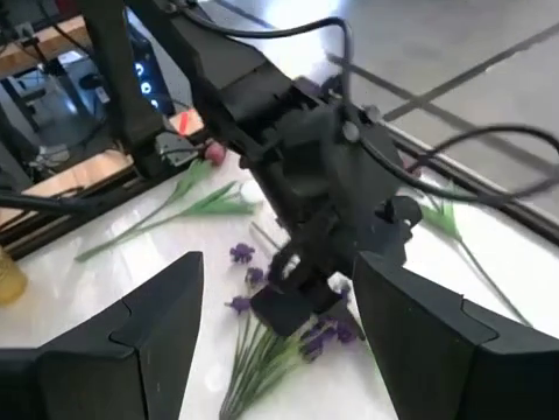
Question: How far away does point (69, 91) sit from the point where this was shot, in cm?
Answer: 247.2 centimetres

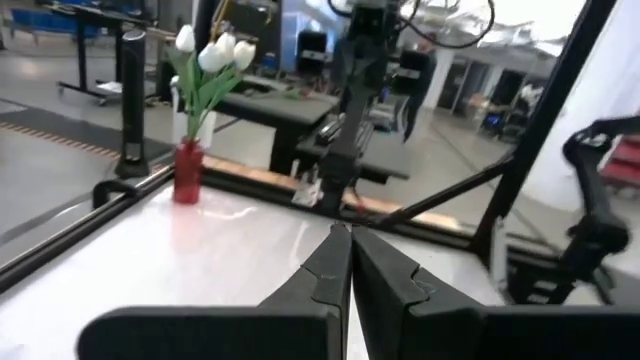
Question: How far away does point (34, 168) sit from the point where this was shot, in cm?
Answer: 220.3 centimetres

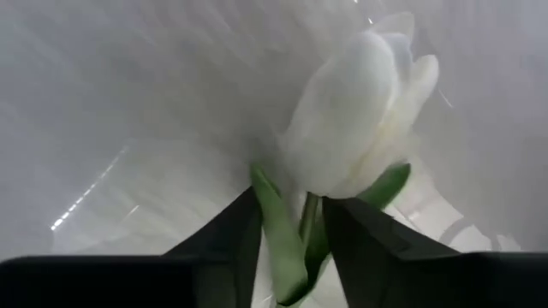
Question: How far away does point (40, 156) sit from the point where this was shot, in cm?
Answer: 10.1 centimetres

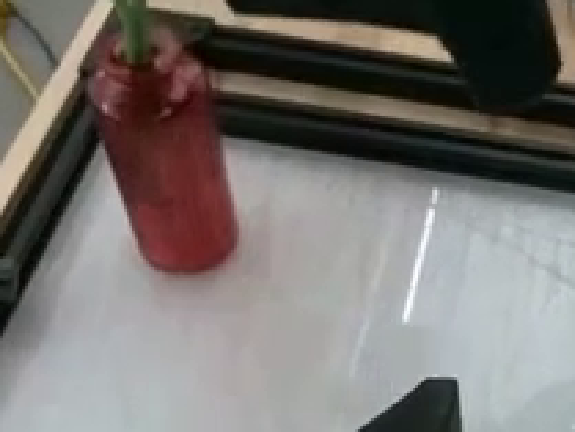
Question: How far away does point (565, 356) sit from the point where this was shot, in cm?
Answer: 44.0 centimetres

